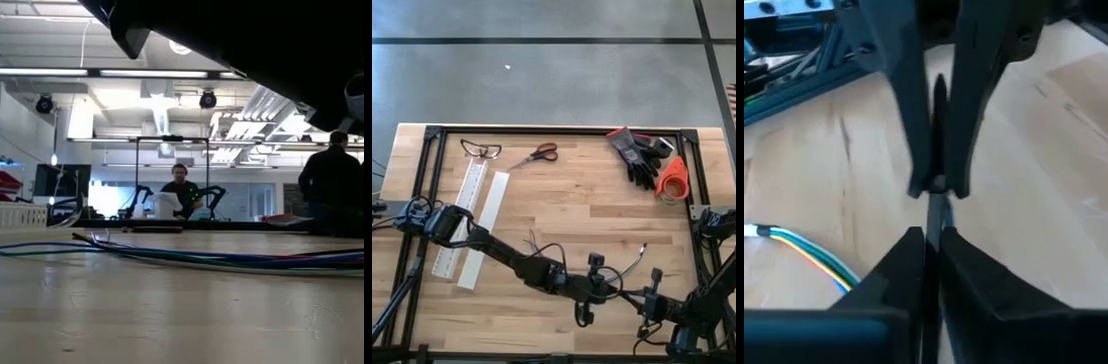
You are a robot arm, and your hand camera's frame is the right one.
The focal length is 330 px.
What is the distance between the camera and the thin dark strip at [935, 207], in centimeters? Just the number.
9.8
What is the distance between the camera and point [889, 290], in centimeters? Just the number.
6.3
What is the distance between the camera and point [992, 145], in centimeters? Just the number.
23.5
What is the distance between the camera and point [917, 237], in centimeters? Just the number.
9.4
What is the distance between the camera and point [1032, 225], in centimeters? Just the number.
18.8
What is the distance between the camera and point [753, 154], in centimeters? Just the number.
31.4
